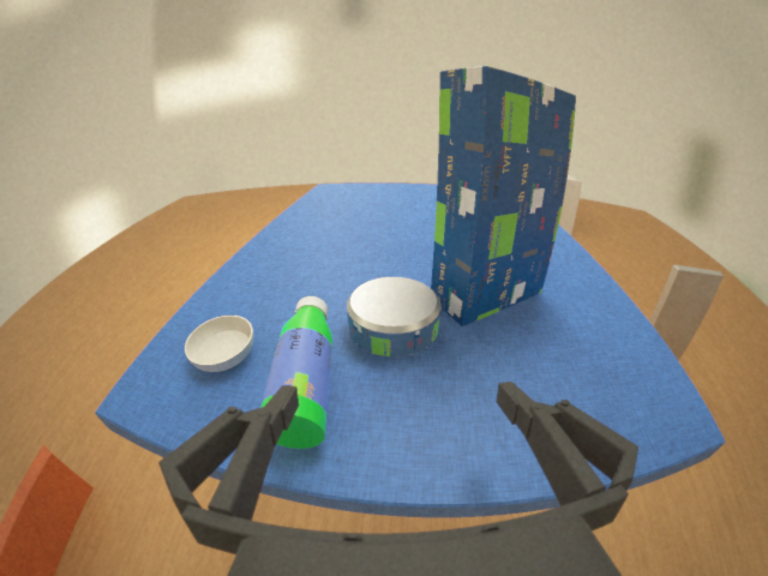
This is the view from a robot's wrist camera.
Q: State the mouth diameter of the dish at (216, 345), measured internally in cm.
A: About 6.7 centimetres
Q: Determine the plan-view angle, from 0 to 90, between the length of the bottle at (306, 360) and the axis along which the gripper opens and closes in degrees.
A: About 87 deg
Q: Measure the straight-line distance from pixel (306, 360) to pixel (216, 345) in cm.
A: About 12.7 centimetres
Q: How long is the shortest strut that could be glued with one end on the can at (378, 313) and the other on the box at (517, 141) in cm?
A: About 1.7 centimetres
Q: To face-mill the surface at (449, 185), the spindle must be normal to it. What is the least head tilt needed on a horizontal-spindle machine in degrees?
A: About 0 deg
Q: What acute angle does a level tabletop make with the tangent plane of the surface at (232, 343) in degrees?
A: About 0 deg
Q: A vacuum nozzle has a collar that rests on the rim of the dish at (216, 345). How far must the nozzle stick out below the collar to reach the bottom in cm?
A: About 1.4 centimetres
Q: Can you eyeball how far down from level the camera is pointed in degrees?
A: About 32 deg
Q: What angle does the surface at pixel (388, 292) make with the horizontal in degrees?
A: About 0 deg
